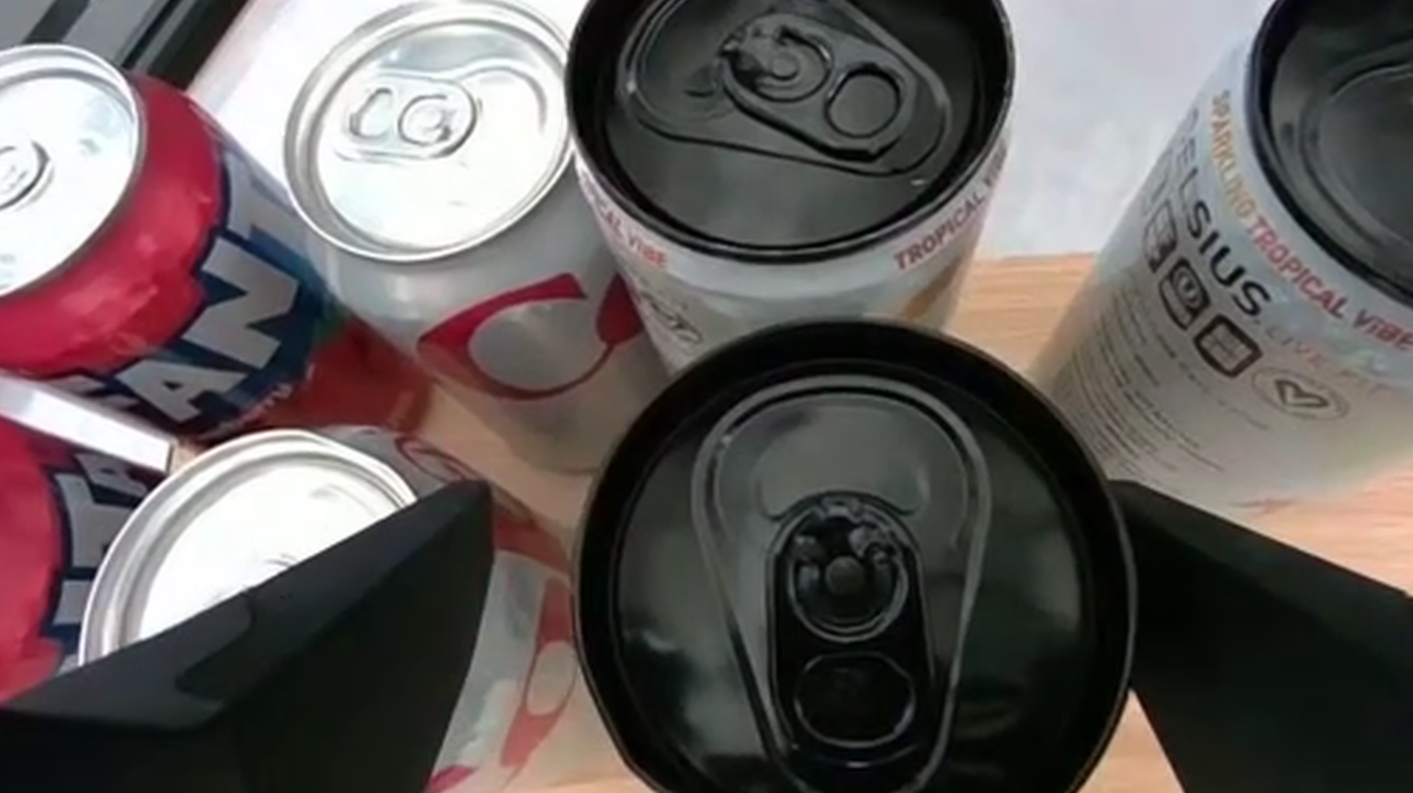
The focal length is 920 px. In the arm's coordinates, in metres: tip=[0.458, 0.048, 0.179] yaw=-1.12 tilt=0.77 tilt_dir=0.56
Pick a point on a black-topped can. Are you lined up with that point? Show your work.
Black-topped can: pixel (847, 591)
Spot straight below the gripper: (782, 518)
Gap right in the picture ~ 0.006 m
Gap up in the picture ~ -0.012 m
Picture right, in the arm's axes = (cos(yaw), sin(yaw)) = (cos(-1.12), sin(-1.12)) = (0.436, -0.900)
Picture up, in the arm's axes = (-sin(yaw), cos(yaw)) = (0.900, 0.436)
Move = gap right * picture right + gap up * picture up = 0.006 * (0.436, -0.900) + (-0.012) * (0.900, 0.436) = (-0.008, -0.011) m
Goal = tip + move = (0.458, 0.048) + (-0.008, -0.011) = (0.450, 0.037) m
Length of the move = sqrt((-0.008)**2 + (-0.011)**2) = 0.014 m
Lined up (within 0.02 m)? 0.014 < 0.02, so yes
